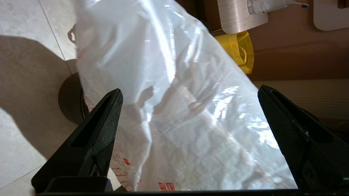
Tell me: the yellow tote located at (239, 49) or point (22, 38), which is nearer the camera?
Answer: Looks like point (22, 38).
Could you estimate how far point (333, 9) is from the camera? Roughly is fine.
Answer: About 72 centimeters.
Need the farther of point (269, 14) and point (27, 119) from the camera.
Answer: Point (269, 14) is further.
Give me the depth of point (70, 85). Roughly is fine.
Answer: Its depth is about 54 centimeters.
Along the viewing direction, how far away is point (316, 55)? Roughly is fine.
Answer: Approximately 82 centimeters.
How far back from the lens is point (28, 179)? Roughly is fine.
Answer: Approximately 53 centimeters.
